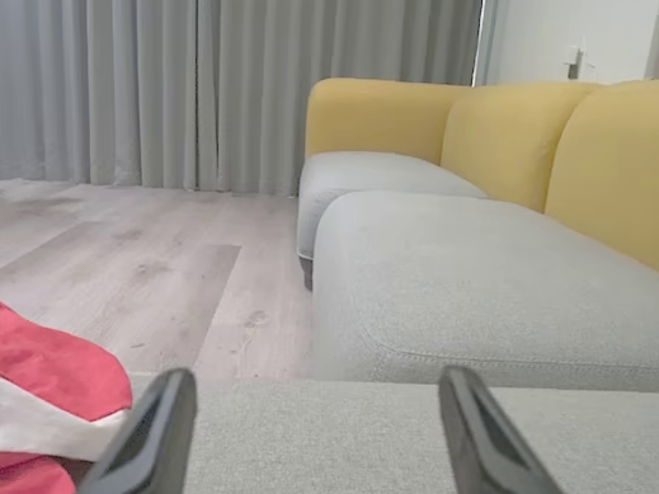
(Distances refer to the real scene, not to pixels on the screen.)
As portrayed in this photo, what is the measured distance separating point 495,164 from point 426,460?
184.3 cm

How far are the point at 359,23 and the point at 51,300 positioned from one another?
2554mm

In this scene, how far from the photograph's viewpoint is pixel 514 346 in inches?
26.57

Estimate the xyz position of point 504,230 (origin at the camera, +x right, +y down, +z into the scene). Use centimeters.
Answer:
(32.3, -2.8, 117.3)

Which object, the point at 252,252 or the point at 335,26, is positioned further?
the point at 335,26

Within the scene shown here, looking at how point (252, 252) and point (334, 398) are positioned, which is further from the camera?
point (252, 252)

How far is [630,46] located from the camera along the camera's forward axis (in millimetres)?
1985

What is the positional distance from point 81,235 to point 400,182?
1292 millimetres

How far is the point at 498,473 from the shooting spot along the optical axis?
0.076m

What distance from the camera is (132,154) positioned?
12.093 feet

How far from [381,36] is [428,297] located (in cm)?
314.3

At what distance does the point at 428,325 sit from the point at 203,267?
152.9 centimetres

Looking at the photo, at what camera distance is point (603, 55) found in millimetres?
2147

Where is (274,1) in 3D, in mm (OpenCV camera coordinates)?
(-301, -1323, 3590)

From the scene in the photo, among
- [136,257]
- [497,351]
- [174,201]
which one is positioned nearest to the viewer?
[497,351]

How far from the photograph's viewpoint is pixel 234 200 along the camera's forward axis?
3.514 meters

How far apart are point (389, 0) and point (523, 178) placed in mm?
2135

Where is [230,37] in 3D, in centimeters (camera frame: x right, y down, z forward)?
(-55.0, -114.6, 360.9)

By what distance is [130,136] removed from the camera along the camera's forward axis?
12.027ft

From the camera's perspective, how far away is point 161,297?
180.6cm

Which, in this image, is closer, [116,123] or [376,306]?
[376,306]

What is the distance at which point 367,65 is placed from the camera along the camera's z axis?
145.28 inches

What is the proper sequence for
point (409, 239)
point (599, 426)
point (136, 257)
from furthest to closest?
point (136, 257), point (409, 239), point (599, 426)
